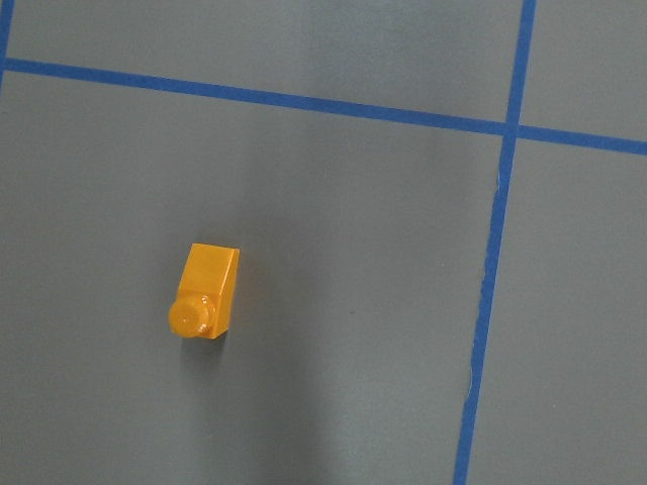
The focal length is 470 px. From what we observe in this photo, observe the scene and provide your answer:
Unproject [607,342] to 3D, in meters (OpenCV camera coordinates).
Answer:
(0.213, 0.076, 0.352)

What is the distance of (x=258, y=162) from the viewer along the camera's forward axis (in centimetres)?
36.0

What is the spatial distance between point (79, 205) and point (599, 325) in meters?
0.41

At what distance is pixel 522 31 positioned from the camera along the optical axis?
35.6cm

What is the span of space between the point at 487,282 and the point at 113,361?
0.962 feet

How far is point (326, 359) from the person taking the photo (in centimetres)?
35.7

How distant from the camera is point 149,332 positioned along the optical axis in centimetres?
36.1

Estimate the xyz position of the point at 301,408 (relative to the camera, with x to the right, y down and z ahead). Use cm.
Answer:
(-1.8, 12.8, 35.7)

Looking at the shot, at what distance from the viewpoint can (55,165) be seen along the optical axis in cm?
36.4

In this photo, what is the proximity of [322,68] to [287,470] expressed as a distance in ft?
1.02

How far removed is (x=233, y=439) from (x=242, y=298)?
108 mm

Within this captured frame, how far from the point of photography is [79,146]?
364mm

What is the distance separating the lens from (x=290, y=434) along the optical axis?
1.172 ft

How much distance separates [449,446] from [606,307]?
158 millimetres

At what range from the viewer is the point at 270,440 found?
358 mm

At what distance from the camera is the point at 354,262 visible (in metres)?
0.36

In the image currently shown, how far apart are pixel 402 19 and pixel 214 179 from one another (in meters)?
0.19

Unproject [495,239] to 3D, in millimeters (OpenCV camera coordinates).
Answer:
(130, -1, 354)
